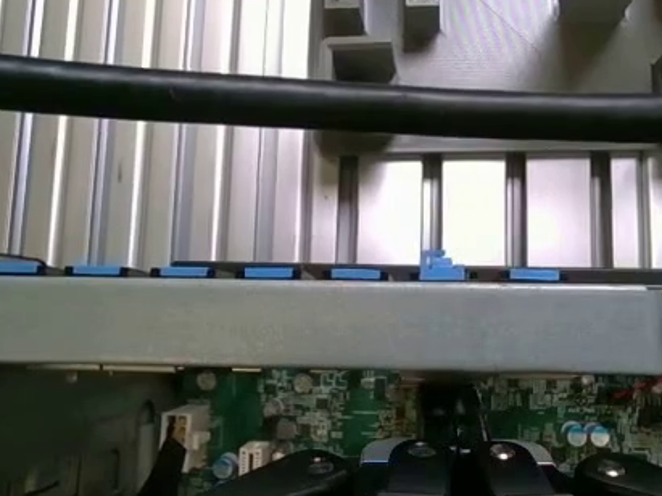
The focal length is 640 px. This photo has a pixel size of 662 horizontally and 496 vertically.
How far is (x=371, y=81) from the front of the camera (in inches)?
11.31

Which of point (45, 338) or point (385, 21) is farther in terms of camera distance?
point (385, 21)

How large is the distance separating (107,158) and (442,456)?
250mm

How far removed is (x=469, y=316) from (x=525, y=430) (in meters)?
0.163

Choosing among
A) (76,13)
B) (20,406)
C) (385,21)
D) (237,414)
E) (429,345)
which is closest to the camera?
(429,345)

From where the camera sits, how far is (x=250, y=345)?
123 millimetres

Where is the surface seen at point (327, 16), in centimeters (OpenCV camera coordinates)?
(-0.1, -10.5, 28.7)

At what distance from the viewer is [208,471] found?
0.901 feet

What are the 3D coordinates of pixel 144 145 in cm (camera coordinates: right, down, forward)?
(-8.9, -4.9, 31.5)

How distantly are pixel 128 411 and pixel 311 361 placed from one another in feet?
0.510

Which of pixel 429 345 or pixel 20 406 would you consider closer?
pixel 429 345

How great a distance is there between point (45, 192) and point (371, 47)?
0.563 ft

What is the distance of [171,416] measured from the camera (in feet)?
0.848

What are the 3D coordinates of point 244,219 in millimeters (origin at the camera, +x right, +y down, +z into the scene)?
(-40, -13, 304)

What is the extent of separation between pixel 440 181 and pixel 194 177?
0.117 metres

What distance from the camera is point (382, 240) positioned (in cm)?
29.4

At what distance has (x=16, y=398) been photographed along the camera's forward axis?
18.3 cm

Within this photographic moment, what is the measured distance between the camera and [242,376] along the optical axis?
0.278 m

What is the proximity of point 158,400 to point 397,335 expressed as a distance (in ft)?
0.601

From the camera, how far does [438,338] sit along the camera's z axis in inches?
4.67

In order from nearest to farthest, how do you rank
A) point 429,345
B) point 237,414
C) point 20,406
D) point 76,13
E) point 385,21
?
point 429,345 < point 20,406 < point 237,414 < point 385,21 < point 76,13

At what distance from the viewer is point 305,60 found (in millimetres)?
308
